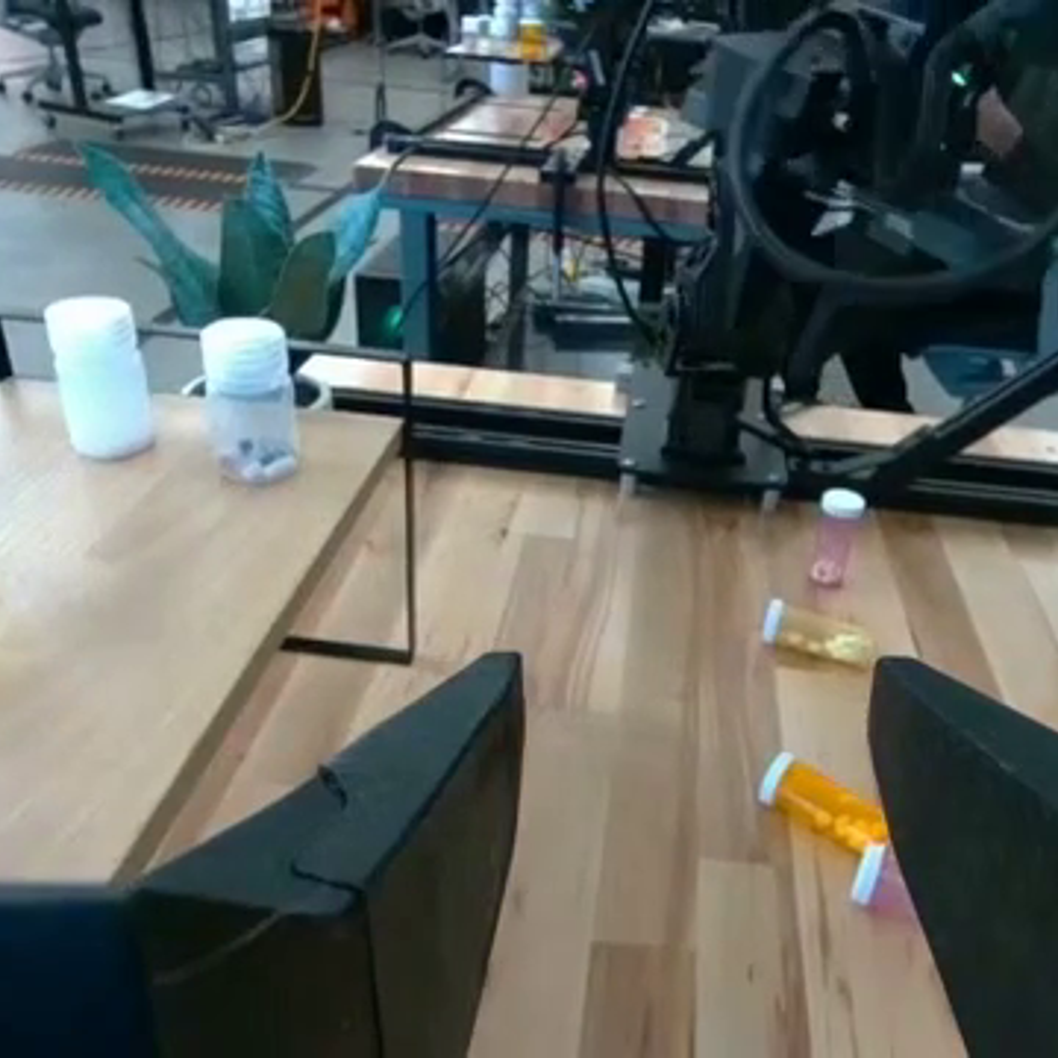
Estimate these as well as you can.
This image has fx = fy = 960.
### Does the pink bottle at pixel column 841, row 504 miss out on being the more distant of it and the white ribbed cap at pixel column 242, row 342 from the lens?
no

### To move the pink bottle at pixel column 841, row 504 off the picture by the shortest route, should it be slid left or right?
right

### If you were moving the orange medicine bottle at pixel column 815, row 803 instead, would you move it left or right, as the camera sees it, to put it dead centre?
left

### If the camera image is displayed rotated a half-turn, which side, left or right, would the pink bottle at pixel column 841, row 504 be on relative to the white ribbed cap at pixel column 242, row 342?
left

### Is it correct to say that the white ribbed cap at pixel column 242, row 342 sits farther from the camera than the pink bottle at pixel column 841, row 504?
no

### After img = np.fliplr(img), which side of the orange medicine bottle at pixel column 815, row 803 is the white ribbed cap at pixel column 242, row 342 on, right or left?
right

